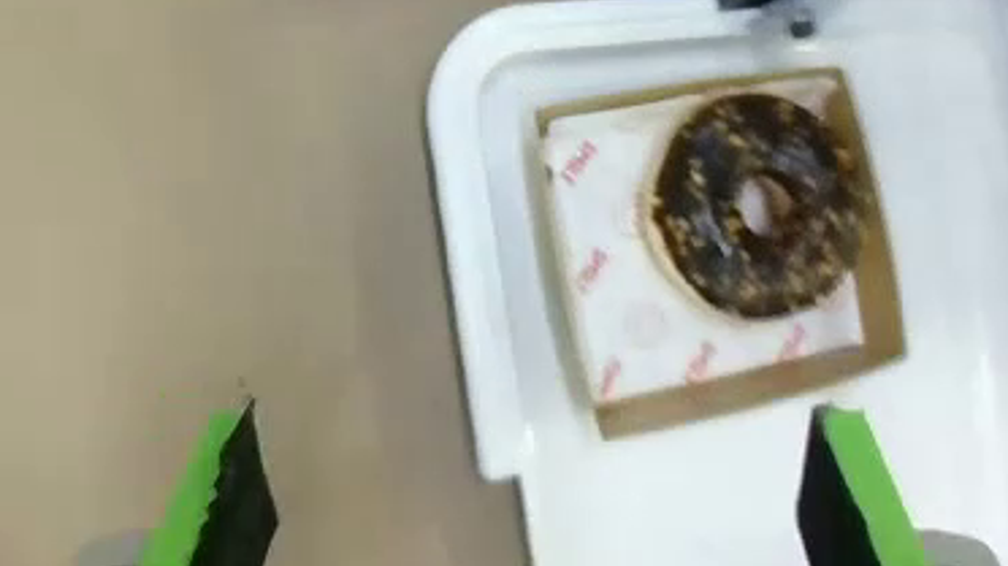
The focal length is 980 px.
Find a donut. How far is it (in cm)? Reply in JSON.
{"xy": [743, 144], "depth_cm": 38.8}
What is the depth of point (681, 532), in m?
0.39
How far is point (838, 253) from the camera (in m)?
0.39
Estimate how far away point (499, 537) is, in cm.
37.5
